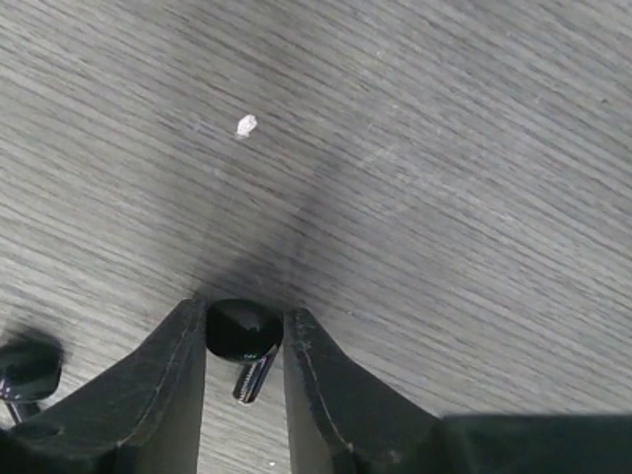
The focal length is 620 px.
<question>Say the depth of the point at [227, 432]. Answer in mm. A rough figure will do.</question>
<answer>165</answer>
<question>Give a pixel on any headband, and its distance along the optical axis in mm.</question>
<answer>not in this picture</answer>
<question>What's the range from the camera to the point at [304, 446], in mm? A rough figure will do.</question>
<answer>95</answer>
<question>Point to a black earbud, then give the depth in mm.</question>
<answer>[241, 329], 143 millimetres</answer>
